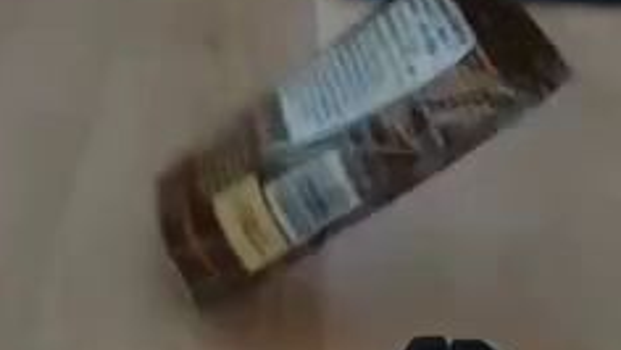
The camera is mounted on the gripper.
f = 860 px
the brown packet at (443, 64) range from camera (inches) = 8.7
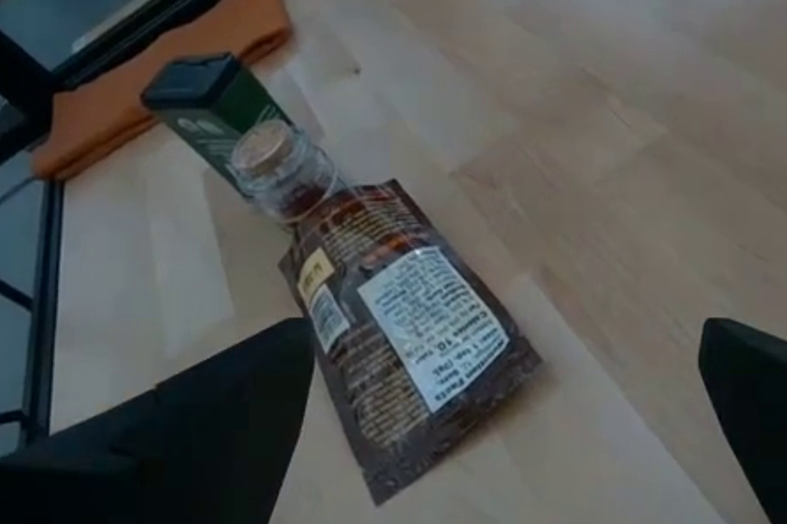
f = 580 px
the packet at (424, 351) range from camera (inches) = 9.0
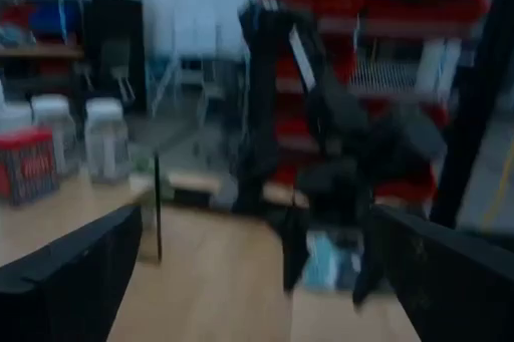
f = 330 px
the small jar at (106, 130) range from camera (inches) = 16.9
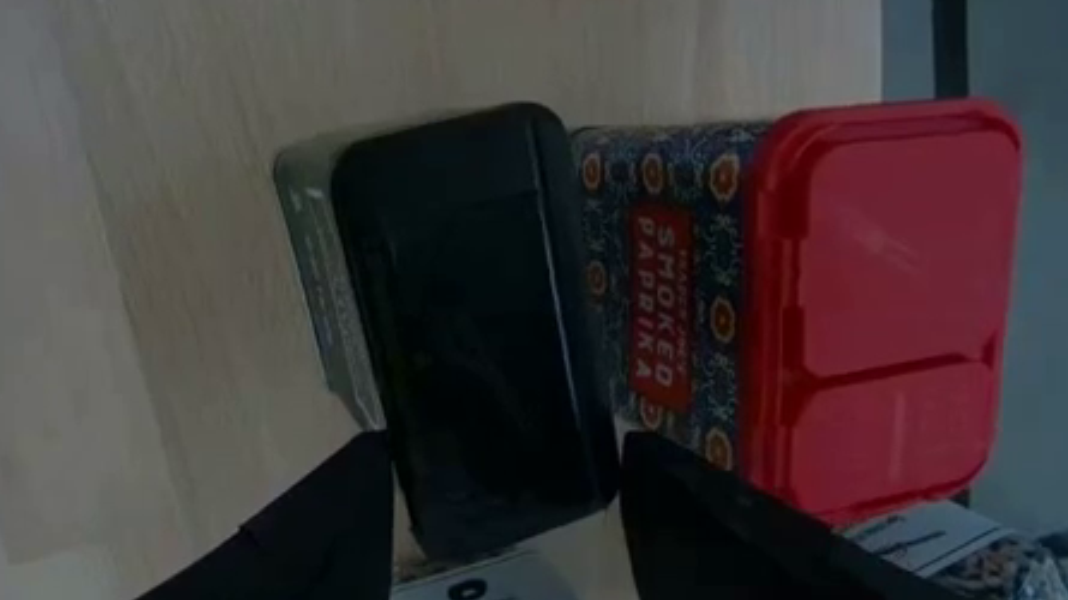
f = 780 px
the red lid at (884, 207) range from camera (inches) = 4.4
